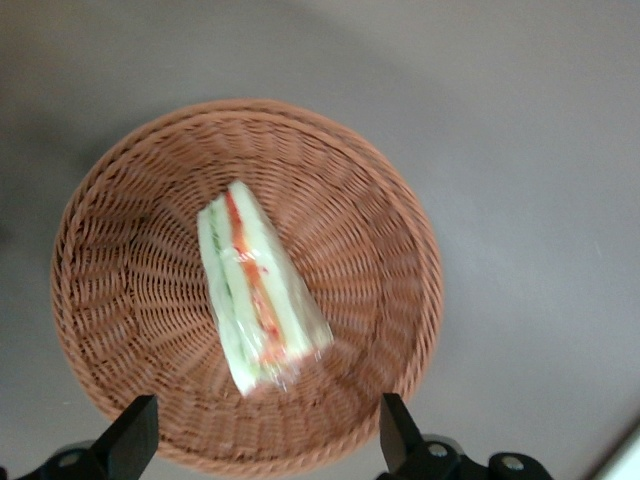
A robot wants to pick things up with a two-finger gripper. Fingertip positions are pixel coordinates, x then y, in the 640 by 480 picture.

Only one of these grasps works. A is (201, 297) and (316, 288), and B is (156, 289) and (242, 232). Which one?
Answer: A

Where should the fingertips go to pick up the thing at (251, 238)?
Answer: [[198, 308], [297, 248]]

